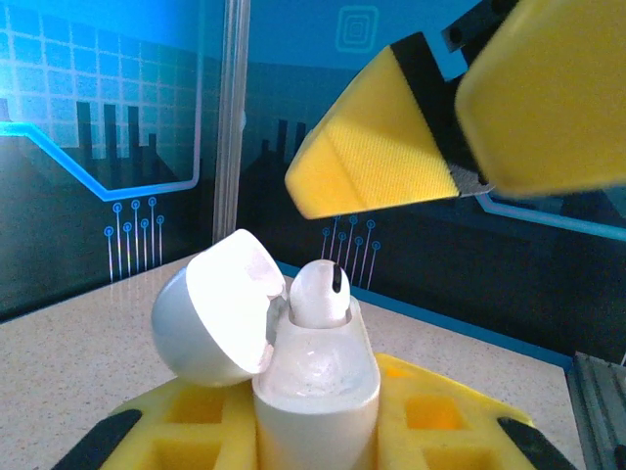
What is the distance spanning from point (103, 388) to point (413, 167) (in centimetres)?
44.8

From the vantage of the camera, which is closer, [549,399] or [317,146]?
[317,146]

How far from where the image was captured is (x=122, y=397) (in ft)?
1.358

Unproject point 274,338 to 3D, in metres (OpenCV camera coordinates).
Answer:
(-0.007, 0.019, 0.071)

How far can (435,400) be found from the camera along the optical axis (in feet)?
0.221

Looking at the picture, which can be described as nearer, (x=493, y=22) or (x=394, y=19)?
(x=493, y=22)

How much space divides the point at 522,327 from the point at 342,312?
0.684m

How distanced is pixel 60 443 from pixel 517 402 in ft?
1.701

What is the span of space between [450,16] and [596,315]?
53.1cm

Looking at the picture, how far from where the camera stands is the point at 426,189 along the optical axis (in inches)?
4.86

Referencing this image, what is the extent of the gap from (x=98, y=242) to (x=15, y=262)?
0.410ft

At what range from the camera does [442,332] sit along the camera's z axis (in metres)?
0.636

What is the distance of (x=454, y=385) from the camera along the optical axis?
71mm

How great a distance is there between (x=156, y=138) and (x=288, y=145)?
0.255 metres

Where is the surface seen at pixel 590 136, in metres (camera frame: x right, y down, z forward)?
(0.031, -0.011, 0.043)

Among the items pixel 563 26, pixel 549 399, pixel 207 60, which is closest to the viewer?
pixel 563 26

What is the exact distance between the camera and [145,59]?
0.636m

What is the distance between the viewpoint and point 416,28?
0.632m

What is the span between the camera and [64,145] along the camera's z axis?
0.556m

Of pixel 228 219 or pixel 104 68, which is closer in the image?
pixel 104 68

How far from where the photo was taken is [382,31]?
65.7cm

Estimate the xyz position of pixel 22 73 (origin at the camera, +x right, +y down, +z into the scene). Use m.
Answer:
(-0.377, -0.208, 0.489)

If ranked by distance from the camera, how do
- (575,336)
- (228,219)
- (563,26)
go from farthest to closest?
(228,219) → (575,336) → (563,26)
